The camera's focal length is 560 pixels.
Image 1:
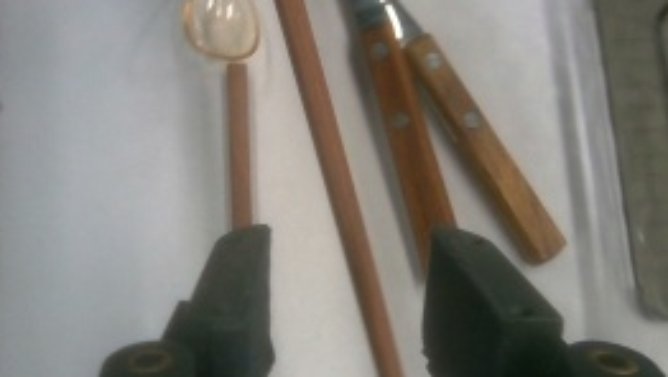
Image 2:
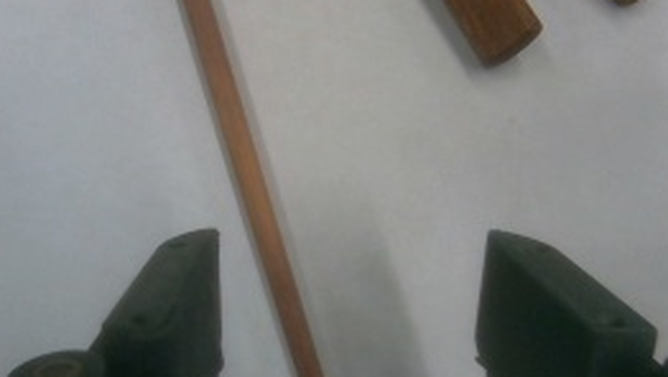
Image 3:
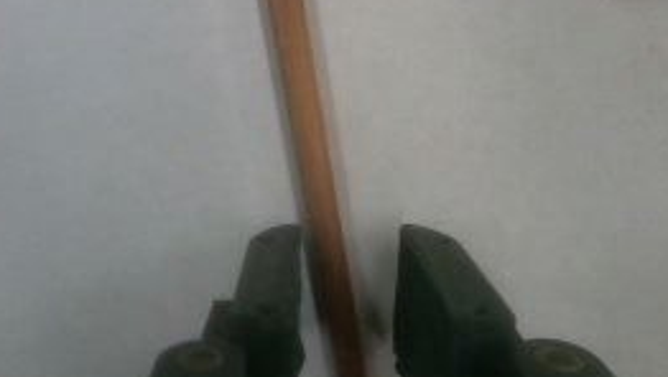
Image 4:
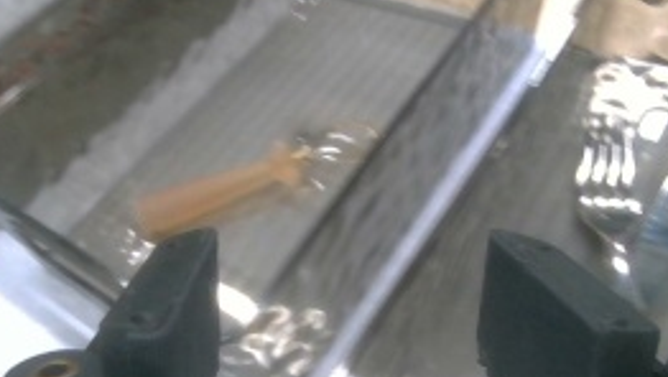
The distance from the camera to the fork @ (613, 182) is 25.9 cm.
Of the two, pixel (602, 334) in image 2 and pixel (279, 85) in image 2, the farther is pixel (279, 85) in image 2.
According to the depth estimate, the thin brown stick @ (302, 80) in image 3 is 11.1 cm from the camera.
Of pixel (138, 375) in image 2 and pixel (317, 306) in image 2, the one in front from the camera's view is pixel (138, 375) in image 2.
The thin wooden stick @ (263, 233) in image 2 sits 14.1 cm from the camera.
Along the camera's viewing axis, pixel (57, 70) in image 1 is 19.0 cm out.
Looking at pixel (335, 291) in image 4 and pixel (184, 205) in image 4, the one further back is pixel (184, 205) in image 4.
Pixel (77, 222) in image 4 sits 27.6 cm from the camera.
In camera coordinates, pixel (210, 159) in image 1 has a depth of 19.8 cm.
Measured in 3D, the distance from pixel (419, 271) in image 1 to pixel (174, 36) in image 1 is 12.5 cm.
